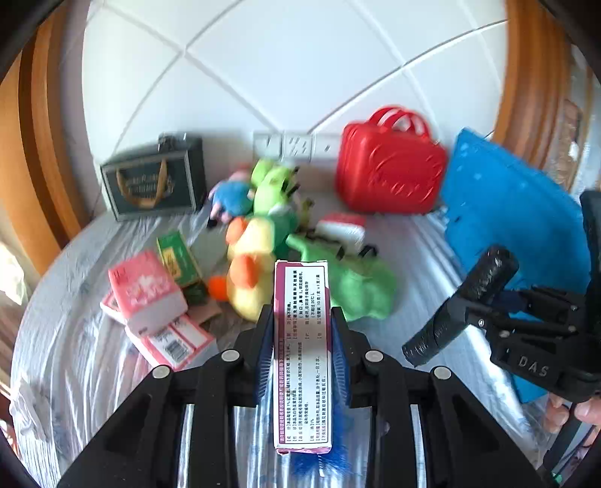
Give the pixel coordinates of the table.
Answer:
[75, 338]

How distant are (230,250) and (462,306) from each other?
320mm

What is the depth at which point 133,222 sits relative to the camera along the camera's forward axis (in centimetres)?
50.2

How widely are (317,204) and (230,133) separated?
0.30 meters

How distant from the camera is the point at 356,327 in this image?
0.34m

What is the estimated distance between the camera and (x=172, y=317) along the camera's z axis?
261mm

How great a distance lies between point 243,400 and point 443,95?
84.4 centimetres

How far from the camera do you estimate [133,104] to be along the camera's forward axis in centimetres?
39.8

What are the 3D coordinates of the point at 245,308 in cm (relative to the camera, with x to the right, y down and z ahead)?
(-7.6, 7.5, 31.0)

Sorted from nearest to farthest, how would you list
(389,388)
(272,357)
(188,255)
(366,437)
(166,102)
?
(389,388), (272,357), (366,437), (188,255), (166,102)

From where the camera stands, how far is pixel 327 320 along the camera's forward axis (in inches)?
4.24

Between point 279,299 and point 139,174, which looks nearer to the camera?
point 279,299

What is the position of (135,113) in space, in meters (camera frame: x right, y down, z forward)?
(-0.443, -0.377, 0.417)

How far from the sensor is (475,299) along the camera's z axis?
0.13m

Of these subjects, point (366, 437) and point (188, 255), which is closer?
point (366, 437)

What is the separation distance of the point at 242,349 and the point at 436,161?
2.001 ft

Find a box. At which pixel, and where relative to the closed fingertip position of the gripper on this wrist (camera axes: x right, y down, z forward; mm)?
[302,338], offset (2, 5, -27)

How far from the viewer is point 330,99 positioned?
1.659 ft

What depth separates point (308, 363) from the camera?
3.85 inches
